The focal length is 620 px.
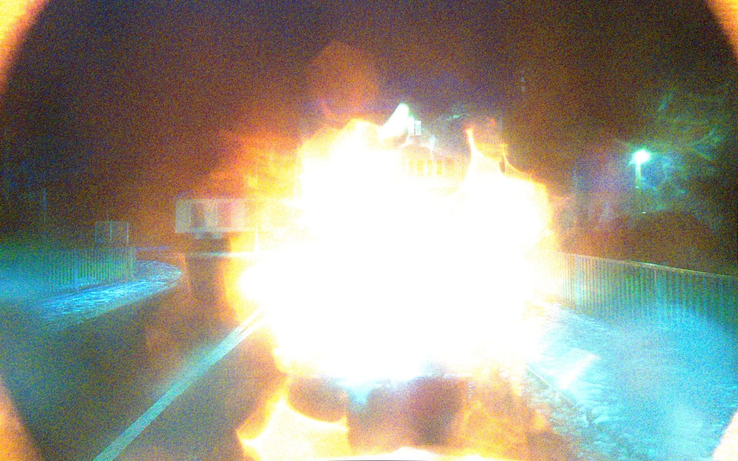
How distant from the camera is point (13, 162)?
3190cm

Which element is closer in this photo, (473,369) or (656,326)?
(473,369)

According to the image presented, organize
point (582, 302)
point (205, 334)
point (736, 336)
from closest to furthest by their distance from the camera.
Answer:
point (736, 336)
point (205, 334)
point (582, 302)

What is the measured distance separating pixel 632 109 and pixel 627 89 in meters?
0.47

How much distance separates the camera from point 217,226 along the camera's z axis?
166ft

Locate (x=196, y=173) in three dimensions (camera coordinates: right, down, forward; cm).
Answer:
(-1923, -551, 6684)

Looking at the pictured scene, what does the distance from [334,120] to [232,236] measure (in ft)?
39.4

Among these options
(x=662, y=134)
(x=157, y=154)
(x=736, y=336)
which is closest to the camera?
(x=736, y=336)

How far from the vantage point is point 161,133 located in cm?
6789

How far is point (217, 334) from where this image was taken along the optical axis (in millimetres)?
9060

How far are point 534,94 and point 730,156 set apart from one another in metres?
4.26

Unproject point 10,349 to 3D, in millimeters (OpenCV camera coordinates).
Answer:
(-4805, 1538, 8177)

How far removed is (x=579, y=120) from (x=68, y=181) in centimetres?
6113

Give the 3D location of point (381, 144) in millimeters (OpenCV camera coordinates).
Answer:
(529, -6293, 49730)

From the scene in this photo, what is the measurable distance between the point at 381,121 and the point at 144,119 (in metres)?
30.7

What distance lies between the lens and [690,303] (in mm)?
6892

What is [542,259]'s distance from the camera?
12.9 m

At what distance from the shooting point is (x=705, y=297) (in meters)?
6.56

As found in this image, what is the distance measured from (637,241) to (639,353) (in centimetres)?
831

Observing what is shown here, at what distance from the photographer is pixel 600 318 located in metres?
9.53

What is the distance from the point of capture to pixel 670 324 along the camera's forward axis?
733cm

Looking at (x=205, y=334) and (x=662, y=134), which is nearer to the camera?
(x=205, y=334)

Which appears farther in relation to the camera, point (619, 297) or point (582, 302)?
point (582, 302)
